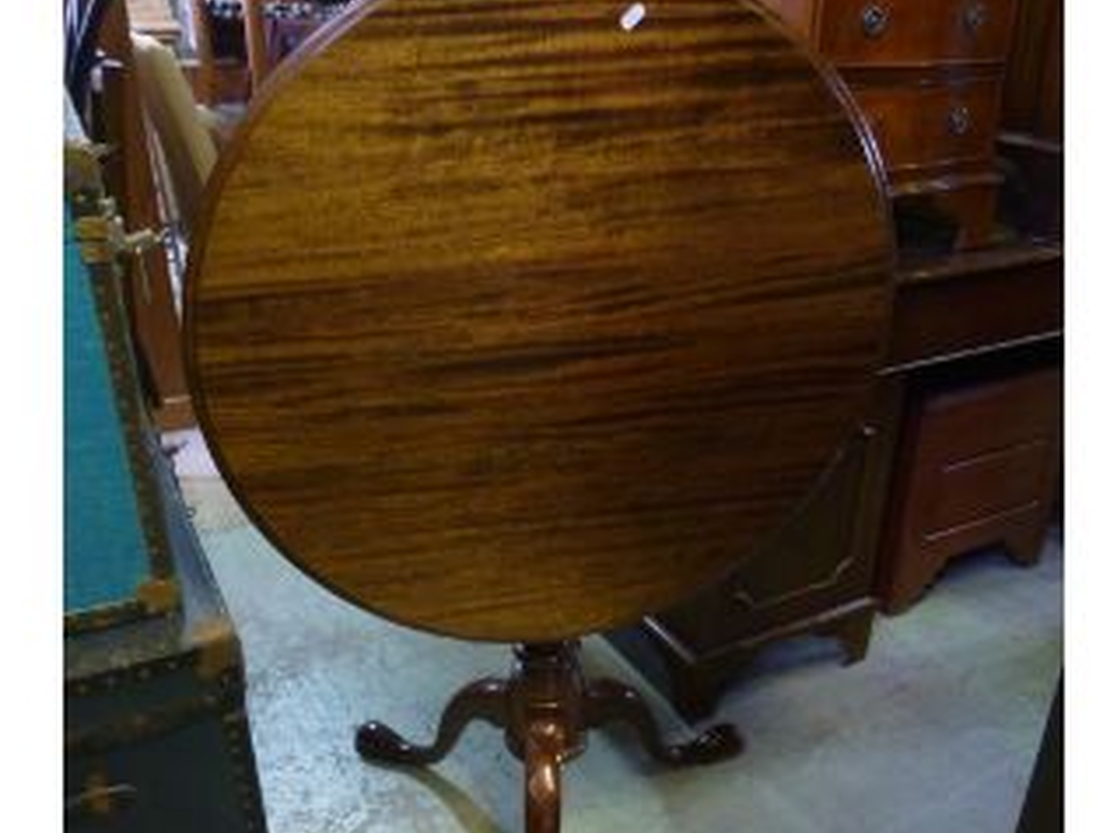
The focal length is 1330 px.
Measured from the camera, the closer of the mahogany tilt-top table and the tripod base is the mahogany tilt-top table.
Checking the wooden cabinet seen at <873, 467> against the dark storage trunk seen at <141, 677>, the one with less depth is the dark storage trunk.
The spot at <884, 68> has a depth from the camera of 5.7 ft.
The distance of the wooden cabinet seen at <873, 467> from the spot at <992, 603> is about 1.6 ft.
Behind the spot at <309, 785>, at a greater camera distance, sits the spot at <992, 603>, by 1.5 ft.
